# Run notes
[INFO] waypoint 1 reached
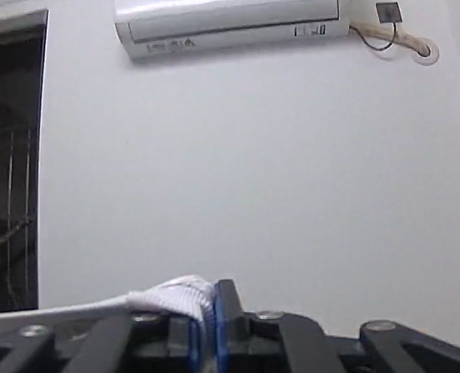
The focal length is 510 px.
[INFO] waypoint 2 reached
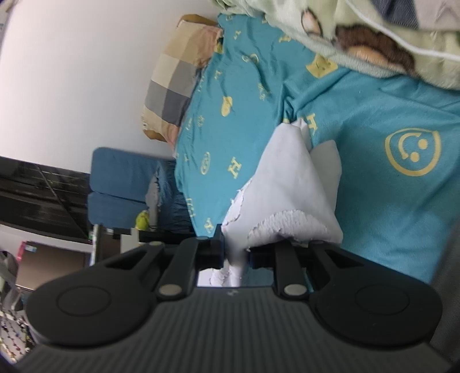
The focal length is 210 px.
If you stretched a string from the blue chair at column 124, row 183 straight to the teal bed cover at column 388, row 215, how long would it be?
5.4 ft
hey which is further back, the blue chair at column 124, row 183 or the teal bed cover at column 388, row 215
The blue chair
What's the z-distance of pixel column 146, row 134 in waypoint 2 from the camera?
4.5 ft
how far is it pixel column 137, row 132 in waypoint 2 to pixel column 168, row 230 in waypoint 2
2.4 ft
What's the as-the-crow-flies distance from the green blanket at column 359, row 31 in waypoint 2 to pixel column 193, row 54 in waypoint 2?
3.2 ft
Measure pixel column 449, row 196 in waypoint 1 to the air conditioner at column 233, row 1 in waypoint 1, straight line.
3.2 ft
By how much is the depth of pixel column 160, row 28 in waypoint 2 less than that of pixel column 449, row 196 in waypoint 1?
1.8 ft
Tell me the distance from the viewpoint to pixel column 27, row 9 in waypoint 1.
6.5 ft
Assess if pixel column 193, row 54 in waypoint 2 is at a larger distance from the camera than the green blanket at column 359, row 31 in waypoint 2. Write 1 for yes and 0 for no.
1
